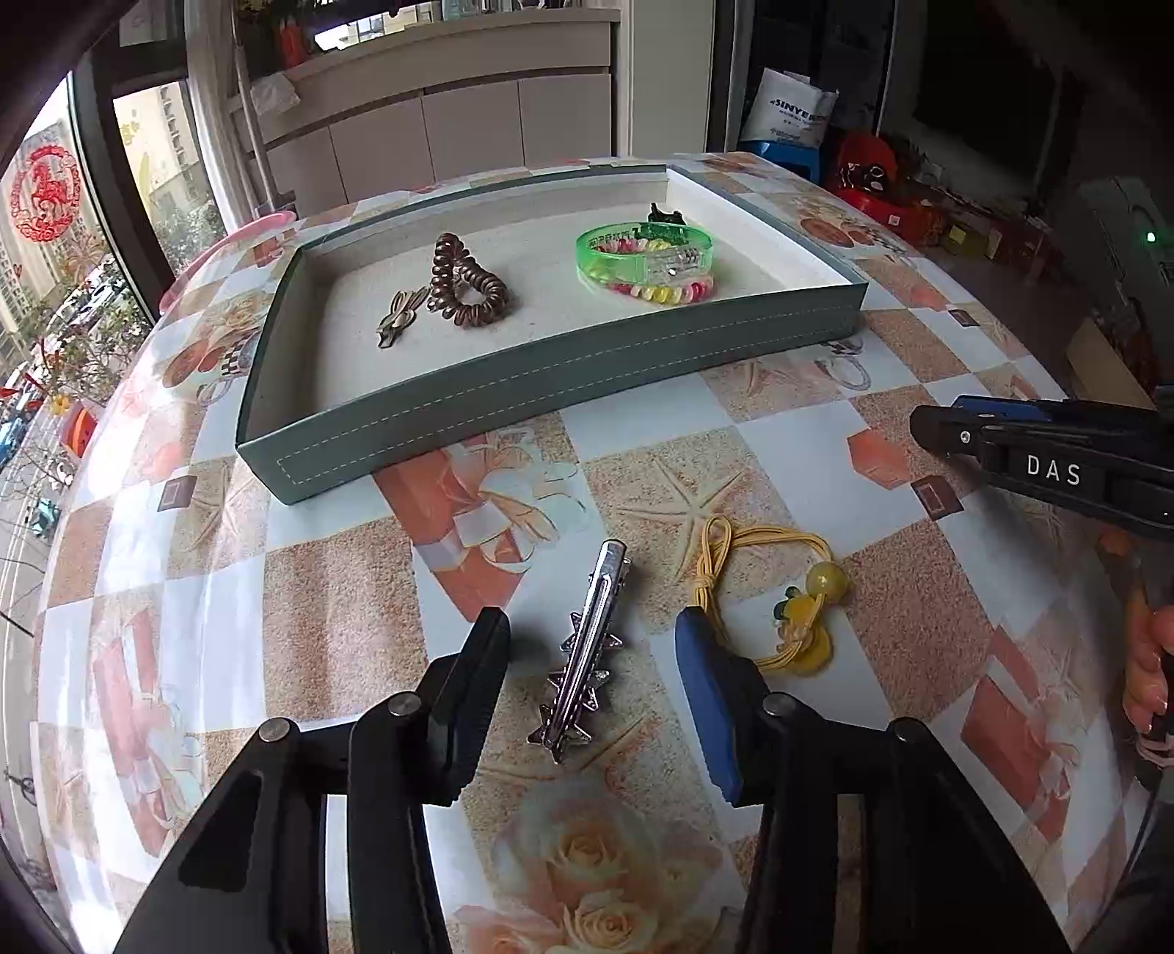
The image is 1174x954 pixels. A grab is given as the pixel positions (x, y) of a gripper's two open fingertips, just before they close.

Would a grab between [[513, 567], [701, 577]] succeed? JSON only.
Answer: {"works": true}

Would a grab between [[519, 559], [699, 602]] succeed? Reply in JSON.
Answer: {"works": true}

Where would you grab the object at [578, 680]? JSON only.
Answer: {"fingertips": [[539, 563], [674, 611]]}

